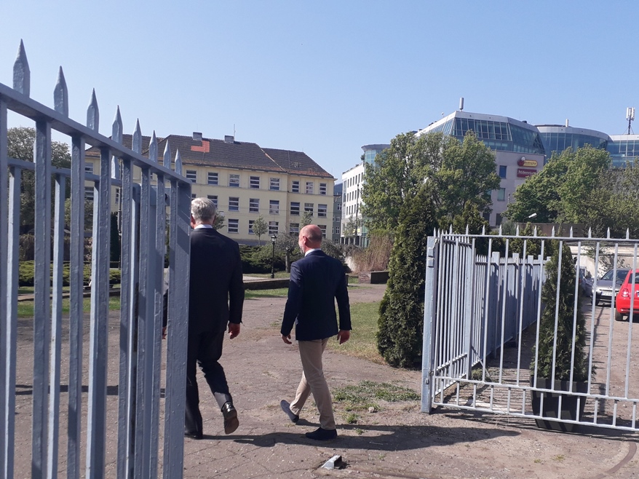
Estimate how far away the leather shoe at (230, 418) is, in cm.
442.3
